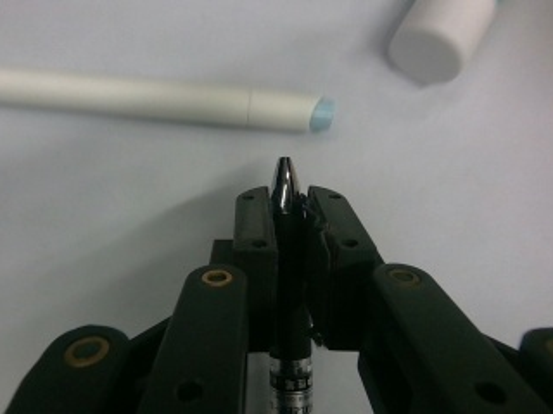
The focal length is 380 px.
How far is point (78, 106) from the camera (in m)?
0.126
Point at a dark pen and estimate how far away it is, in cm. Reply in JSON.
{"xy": [287, 259], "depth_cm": 9.7}
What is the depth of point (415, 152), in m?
0.135
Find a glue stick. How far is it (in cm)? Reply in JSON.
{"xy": [441, 38], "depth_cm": 11.5}
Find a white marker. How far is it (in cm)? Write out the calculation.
Position in the image: (104, 95)
Edge pixels: (107, 113), (111, 76)
Size in pixels = √((111 − 107)² + (113 − 76)²) = 37 px
Real size ≈ 1.2 cm
Distance from the camera = focal length × real size ÷ size in pixels = 380 × 1.2 ÷ 37 = 12.3 cm
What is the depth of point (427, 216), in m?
0.131
